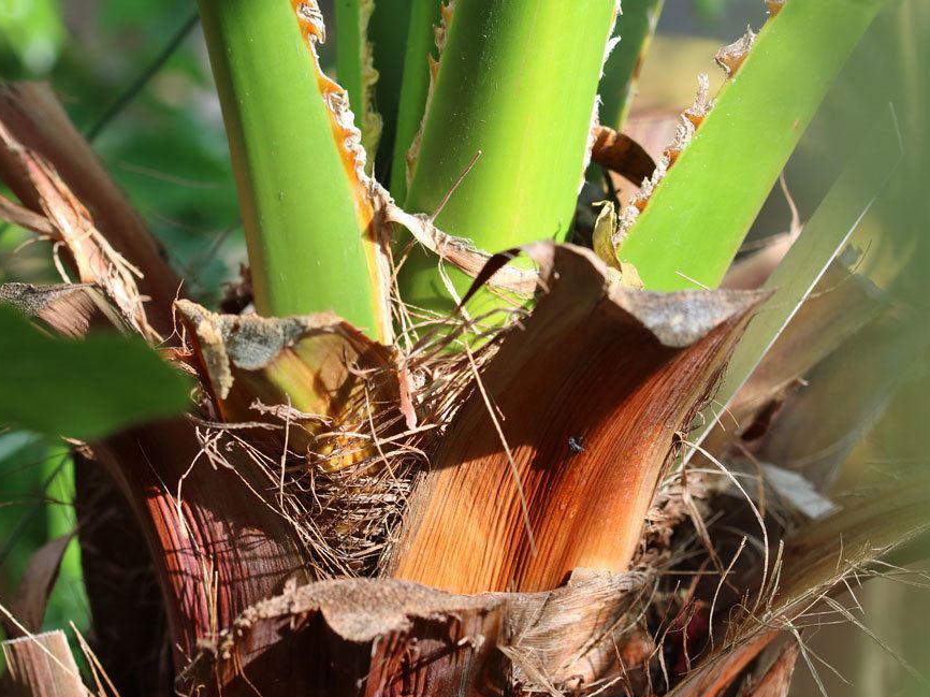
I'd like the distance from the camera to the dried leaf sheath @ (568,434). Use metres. 0.452 m
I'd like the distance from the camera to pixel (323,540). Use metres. 0.478 m
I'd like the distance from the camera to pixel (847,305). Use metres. 0.578 m
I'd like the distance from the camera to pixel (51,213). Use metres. 0.552 m
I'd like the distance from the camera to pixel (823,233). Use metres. 0.517 m
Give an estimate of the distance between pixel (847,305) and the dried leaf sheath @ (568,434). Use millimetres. 187 mm
